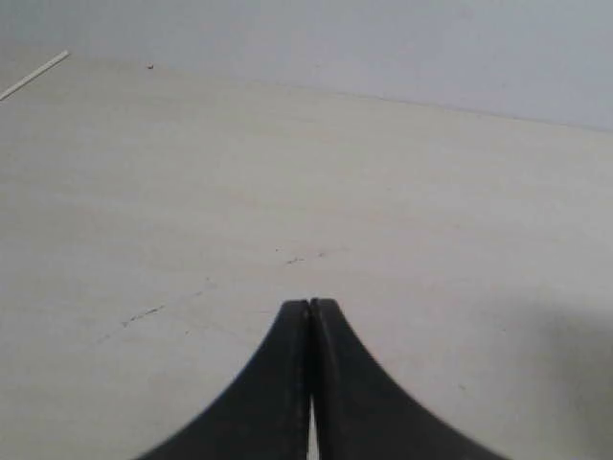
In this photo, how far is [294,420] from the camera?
0.068 m

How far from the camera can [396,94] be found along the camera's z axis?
0.656 m

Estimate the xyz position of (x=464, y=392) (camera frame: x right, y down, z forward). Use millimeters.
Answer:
(100, 115, 298)

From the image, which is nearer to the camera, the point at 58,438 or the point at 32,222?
the point at 58,438

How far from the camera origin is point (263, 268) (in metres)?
0.365

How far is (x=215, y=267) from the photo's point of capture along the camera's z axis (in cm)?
36.1

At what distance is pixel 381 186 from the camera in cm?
47.9

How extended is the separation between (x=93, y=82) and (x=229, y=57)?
0.175 metres

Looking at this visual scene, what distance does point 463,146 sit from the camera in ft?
1.877

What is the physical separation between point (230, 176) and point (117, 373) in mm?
225

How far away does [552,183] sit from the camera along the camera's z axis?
20.52 inches

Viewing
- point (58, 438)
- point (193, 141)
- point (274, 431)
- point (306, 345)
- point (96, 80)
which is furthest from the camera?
point (96, 80)

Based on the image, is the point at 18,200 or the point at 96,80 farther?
the point at 96,80

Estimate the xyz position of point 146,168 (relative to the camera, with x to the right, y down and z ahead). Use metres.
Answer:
(-0.154, -0.039, 0.459)

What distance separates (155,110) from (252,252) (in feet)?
0.876

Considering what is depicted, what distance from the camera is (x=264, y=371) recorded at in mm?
82

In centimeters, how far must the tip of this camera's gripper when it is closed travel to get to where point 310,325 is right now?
2.1

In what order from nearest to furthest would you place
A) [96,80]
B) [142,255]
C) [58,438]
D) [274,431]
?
[274,431] → [58,438] → [142,255] → [96,80]

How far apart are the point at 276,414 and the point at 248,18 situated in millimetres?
606

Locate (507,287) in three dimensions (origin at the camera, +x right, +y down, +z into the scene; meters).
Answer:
(0.161, 0.063, 0.378)

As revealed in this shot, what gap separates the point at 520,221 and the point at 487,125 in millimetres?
214

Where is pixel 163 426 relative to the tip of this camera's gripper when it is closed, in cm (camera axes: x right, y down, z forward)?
(-7.9, 8.8, 14.1)

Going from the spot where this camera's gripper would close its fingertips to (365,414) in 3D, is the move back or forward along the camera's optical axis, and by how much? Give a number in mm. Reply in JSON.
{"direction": "back", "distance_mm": 51}

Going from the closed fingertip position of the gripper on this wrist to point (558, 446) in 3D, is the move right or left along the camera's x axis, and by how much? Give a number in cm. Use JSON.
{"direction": "right", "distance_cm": 14.6}

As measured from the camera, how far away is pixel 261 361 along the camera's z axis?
0.085 meters

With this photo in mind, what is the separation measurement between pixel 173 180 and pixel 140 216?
0.192ft
